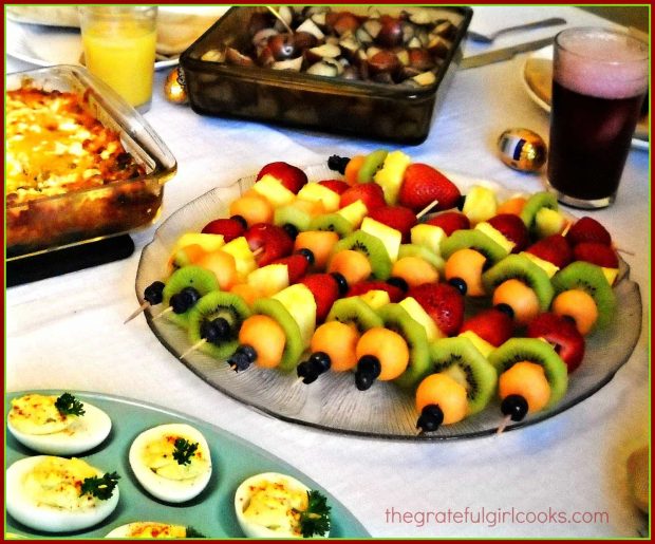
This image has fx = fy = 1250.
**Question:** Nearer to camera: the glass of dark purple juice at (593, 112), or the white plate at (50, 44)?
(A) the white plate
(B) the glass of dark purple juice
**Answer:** B

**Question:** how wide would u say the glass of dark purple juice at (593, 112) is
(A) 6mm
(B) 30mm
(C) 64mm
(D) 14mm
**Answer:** C

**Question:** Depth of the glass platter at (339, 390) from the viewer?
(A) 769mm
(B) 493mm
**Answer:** A

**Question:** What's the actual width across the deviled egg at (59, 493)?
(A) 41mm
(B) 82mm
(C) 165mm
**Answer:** A

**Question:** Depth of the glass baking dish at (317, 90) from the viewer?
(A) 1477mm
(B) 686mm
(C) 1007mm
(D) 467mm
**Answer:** C

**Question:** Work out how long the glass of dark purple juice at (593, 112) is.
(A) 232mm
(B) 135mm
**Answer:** B

